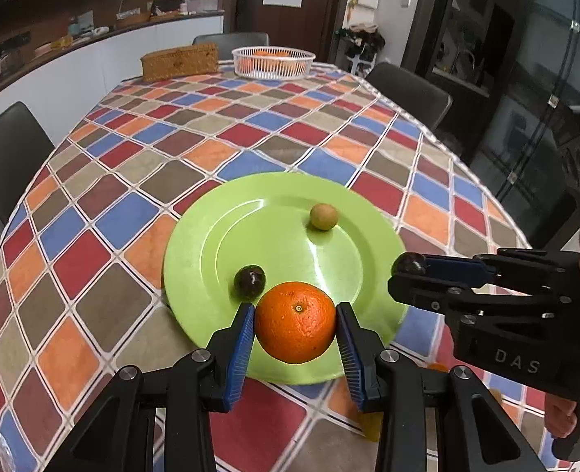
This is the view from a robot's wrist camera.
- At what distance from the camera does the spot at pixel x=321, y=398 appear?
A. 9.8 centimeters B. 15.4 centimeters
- B
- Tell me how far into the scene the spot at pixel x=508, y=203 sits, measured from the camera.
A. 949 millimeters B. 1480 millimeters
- A
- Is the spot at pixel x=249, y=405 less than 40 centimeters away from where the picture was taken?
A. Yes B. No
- A
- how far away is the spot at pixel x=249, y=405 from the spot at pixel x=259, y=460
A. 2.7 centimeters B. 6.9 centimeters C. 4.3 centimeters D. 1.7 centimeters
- C
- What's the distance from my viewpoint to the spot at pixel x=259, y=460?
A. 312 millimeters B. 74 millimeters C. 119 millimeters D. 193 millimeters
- C
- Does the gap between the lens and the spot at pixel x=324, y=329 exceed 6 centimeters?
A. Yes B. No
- A
